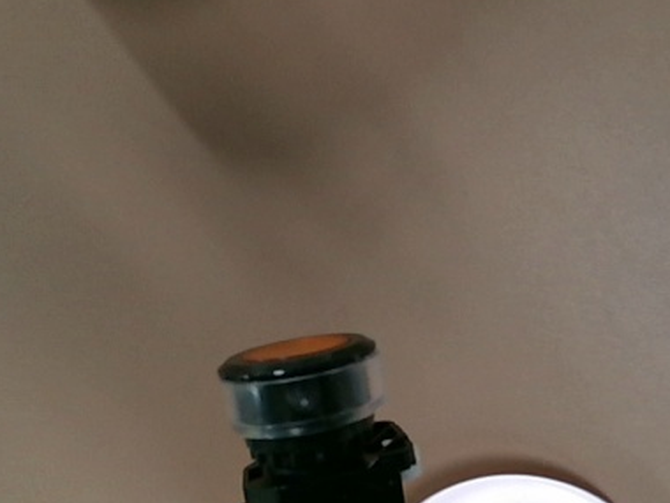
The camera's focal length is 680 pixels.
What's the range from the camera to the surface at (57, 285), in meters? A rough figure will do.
0.47 m

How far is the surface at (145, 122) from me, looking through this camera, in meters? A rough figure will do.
0.44 m

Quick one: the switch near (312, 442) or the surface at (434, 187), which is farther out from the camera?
the surface at (434, 187)

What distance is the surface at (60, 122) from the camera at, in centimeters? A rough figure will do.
46 cm

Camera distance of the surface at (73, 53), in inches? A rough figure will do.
18 in

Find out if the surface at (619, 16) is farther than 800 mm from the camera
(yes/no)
no

